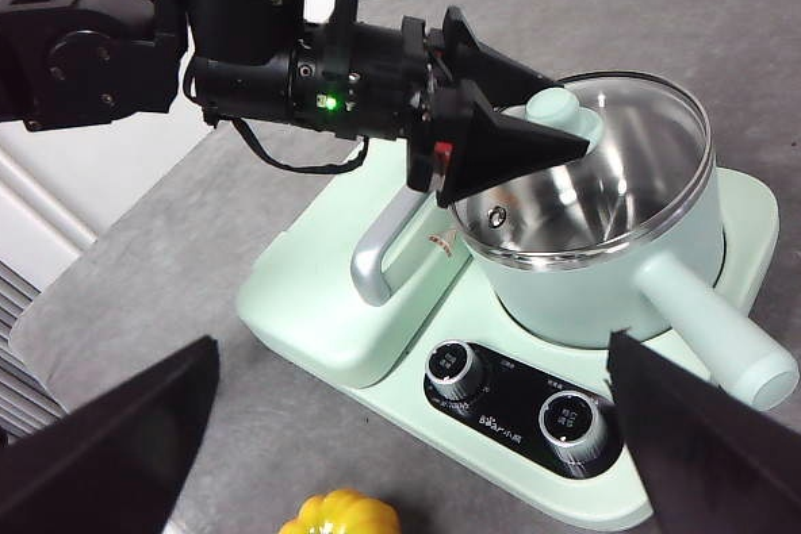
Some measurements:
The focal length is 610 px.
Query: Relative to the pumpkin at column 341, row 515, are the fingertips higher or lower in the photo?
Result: Higher
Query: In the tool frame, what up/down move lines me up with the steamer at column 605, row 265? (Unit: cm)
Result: Down: 7.0 cm
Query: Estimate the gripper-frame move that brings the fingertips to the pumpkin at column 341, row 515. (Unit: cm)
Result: Left: 4.4 cm, down: 24.0 cm, forward: 17.7 cm
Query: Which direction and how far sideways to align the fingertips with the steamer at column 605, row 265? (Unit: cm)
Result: Right: 9.9 cm
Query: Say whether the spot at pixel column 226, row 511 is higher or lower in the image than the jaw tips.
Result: Lower
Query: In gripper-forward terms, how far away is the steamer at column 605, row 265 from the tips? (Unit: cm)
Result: 17.8 cm
